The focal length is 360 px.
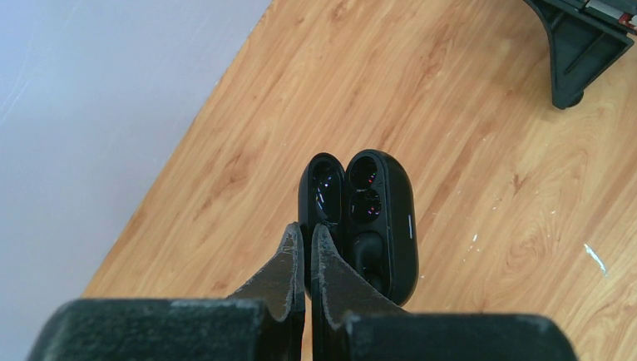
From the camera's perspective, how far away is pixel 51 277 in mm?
562

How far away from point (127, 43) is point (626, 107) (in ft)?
2.010

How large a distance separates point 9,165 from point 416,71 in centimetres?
54.9

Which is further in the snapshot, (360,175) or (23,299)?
(23,299)

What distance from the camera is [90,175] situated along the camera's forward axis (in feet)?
1.777

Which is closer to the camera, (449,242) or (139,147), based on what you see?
(449,242)

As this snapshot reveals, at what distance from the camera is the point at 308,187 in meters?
0.151

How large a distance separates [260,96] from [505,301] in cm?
44.6

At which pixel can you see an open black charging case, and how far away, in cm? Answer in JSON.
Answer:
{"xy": [377, 211], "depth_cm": 14.5}

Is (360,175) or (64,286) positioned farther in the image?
(64,286)

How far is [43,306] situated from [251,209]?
1.294 feet

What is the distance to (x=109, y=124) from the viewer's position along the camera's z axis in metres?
0.533

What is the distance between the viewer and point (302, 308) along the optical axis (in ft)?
0.228

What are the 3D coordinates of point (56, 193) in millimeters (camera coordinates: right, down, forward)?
(-384, 19, 515)

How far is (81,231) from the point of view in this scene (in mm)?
568

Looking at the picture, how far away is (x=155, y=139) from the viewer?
59.9 centimetres

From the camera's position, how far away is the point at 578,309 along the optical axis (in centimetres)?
33.3

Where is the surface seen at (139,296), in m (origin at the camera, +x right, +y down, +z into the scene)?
(-0.286, 0.185, 0.560)
